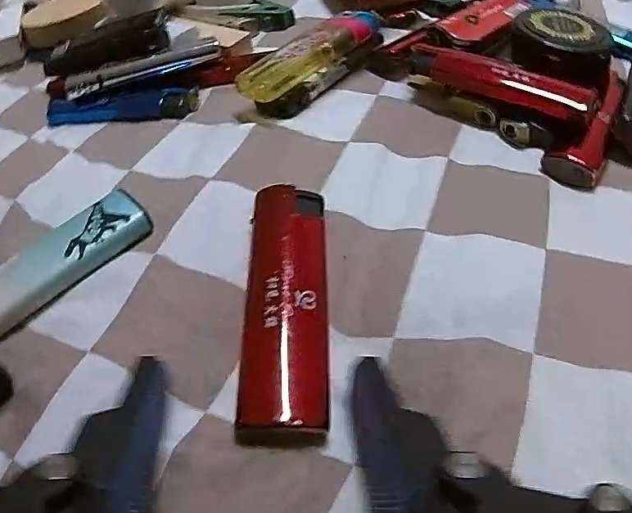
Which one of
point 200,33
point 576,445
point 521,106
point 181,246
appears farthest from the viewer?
point 200,33

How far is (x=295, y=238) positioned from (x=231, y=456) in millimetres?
63

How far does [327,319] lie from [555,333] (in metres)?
0.061

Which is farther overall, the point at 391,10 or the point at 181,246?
the point at 391,10

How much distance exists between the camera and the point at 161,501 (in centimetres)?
10.1

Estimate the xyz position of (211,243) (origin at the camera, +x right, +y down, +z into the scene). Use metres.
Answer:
(-0.033, -0.004, 0.156)

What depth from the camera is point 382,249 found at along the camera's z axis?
14.9 centimetres

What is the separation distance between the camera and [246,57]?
23.3 centimetres

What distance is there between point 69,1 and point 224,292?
0.277 m

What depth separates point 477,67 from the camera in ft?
0.609

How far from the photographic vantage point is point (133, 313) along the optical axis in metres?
0.139

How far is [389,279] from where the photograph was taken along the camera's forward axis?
0.140 m

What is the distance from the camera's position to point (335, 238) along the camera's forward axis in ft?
0.504

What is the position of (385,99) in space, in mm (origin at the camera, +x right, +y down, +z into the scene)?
(31, -67, 208)

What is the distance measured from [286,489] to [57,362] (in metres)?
0.074

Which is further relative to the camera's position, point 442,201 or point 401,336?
point 442,201

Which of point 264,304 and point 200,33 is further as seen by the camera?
point 200,33

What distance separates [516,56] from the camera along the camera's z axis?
0.201 m

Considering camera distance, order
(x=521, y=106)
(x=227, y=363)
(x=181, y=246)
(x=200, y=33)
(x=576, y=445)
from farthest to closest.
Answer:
(x=200, y=33) > (x=521, y=106) > (x=181, y=246) > (x=227, y=363) > (x=576, y=445)

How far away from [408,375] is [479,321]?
0.081ft

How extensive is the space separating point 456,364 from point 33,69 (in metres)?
0.298

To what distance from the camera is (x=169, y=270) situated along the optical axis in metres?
0.150

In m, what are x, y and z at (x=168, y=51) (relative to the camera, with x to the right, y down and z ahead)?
(-0.071, -0.100, 0.226)
